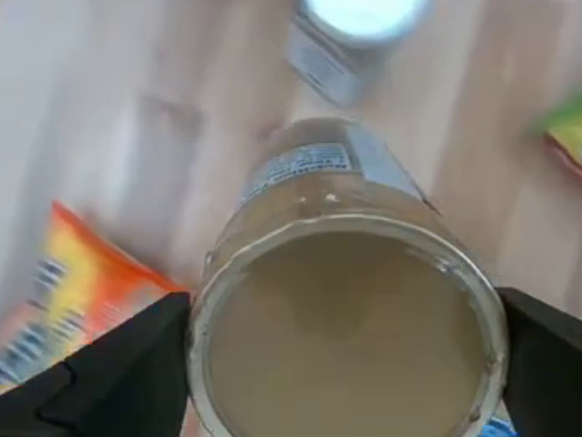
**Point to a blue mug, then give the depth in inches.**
I'd need a view that shows the blue mug, and this one doesn't.

